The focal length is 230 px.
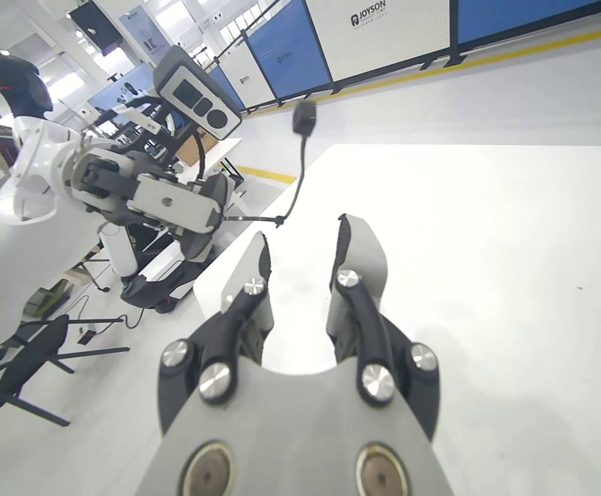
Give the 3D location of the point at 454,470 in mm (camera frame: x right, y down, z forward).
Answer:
(131, 205, 182)

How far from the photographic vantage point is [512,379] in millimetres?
201

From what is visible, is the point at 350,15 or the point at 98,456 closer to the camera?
the point at 98,456

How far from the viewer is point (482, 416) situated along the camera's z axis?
0.639 feet

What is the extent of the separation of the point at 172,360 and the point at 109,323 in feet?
9.399

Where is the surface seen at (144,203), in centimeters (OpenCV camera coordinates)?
(-9.0, -1.9, 11.7)

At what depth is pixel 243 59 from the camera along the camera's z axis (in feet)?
11.050

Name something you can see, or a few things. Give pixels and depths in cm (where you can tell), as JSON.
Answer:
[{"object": "black zip tie", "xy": [249, 219]}, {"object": "dark stalk", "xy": [303, 157]}, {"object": "white table", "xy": [469, 235], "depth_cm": 30.2}]

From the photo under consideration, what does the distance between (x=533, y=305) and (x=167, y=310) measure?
1997mm

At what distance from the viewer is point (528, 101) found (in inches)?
48.16

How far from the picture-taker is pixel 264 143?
2908 millimetres

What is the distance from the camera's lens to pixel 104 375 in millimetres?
1592

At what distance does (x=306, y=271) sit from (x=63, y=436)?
7.696 feet

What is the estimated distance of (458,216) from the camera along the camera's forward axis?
12.90 inches

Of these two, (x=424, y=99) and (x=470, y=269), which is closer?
(x=470, y=269)

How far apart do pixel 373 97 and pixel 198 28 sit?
178.67 inches

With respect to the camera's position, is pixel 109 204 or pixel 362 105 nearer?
pixel 109 204

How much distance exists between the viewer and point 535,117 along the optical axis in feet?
3.738
